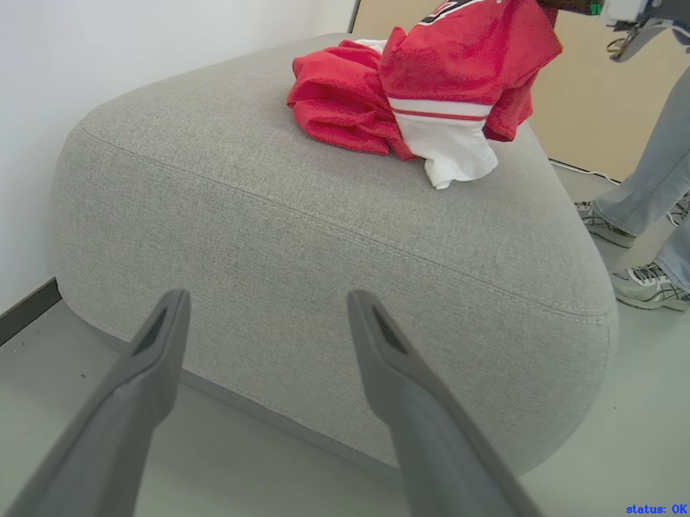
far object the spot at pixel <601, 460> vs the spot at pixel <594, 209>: The spot at pixel <594, 209>
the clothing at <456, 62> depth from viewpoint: 29 cm
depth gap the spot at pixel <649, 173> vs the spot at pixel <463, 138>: 84 cm
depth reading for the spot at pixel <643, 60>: 155 cm
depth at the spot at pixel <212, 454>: 45 cm
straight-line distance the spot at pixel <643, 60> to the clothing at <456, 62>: 170 cm
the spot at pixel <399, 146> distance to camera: 35 cm
